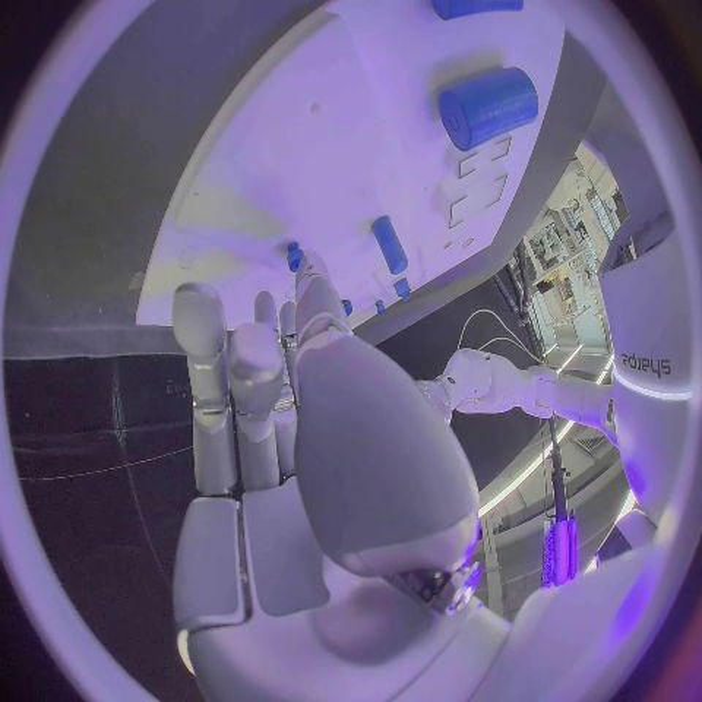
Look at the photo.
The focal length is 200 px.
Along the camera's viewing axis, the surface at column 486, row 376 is 32.7 cm out.
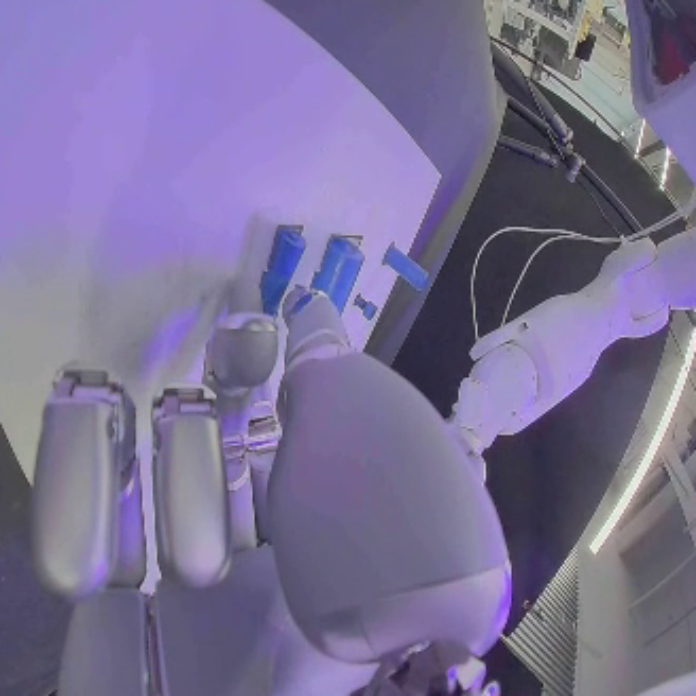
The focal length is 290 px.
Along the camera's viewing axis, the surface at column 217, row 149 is 8.5 cm out.
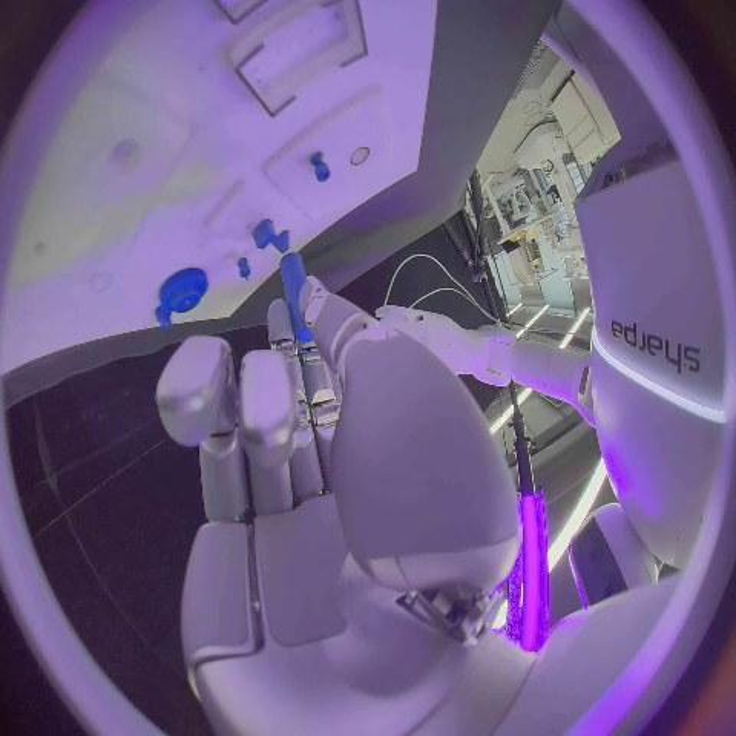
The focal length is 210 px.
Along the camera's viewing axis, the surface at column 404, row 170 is 24.0 cm out.
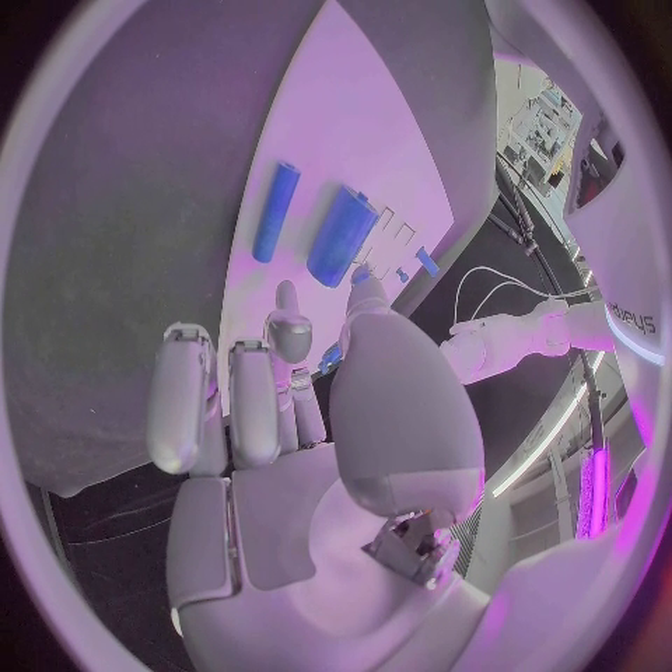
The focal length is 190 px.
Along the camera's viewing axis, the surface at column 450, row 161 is 16.8 cm out.
